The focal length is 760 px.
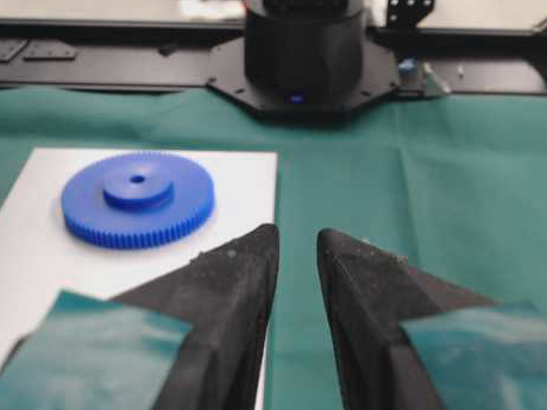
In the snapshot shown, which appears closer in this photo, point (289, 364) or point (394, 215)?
point (289, 364)

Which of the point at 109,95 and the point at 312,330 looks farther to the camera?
the point at 109,95

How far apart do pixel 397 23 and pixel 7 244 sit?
1.732 ft

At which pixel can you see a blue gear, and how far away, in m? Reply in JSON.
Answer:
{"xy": [138, 197], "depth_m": 0.552}

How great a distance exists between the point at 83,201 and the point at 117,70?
0.270 meters

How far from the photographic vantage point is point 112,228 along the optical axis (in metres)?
0.536

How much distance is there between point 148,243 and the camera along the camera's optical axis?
0.537 meters

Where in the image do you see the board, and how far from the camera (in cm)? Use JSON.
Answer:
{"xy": [21, 289], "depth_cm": 50.0}

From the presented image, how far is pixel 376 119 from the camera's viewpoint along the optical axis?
704 mm

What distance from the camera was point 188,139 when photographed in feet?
2.201

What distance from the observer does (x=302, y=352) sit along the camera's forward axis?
1.491 ft

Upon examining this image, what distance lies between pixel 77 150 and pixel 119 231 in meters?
0.150

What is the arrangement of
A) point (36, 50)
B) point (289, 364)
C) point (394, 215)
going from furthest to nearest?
point (36, 50) → point (394, 215) → point (289, 364)

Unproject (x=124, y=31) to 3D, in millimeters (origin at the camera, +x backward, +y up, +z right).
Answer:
(-861, 197, -169)

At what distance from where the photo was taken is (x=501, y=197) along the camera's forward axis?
0.599 meters

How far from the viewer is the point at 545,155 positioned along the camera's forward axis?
0.655 metres

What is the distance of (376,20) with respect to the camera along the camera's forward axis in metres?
0.900

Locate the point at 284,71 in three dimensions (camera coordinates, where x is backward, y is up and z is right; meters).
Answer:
(-0.707, 0.124, 0.011)

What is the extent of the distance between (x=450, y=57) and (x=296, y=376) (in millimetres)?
507
